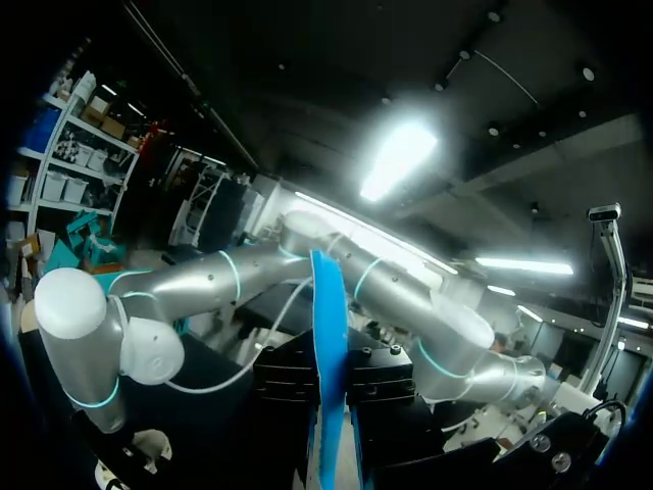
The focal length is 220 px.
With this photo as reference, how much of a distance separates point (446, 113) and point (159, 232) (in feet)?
18.553

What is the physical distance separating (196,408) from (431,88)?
2.890m

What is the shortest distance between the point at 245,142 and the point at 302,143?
1886 millimetres

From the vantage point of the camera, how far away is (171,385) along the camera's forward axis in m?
0.406

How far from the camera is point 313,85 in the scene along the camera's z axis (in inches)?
91.30

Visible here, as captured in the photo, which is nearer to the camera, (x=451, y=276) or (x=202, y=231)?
(x=202, y=231)

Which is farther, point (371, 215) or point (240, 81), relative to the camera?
point (371, 215)

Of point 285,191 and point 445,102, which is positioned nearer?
point 445,102

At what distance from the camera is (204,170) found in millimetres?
4046

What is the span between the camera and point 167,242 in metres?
3.822

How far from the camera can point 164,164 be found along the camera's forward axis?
11.700 feet

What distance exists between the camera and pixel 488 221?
11.126ft

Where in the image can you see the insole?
[328,358]

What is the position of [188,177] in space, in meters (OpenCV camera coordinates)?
(-3.376, -1.741, 3.994)

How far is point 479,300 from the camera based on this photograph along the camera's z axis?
17.468 ft

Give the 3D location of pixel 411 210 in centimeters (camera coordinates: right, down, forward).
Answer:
(171.2, -88.5, 441.2)

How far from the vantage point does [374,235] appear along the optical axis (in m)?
5.664

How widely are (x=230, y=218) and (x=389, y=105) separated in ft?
7.532
